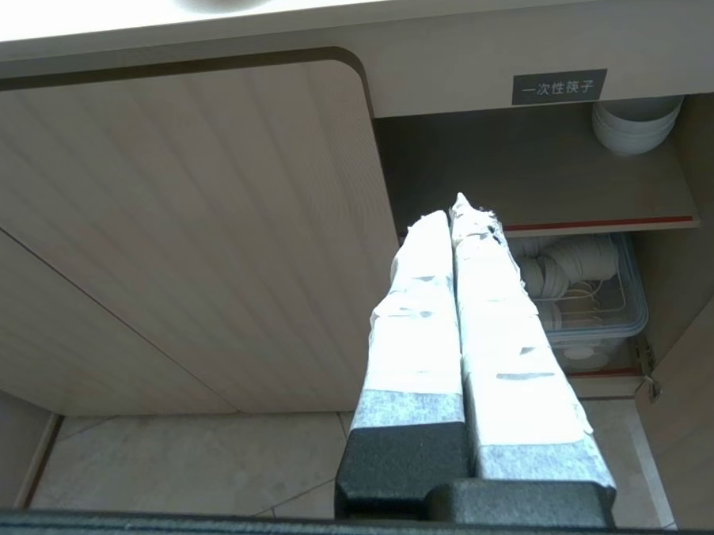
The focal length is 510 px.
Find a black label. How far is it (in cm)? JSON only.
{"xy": [559, 88], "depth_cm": 38.0}
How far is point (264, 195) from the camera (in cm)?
46.3
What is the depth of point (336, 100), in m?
0.371
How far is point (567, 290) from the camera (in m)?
0.896
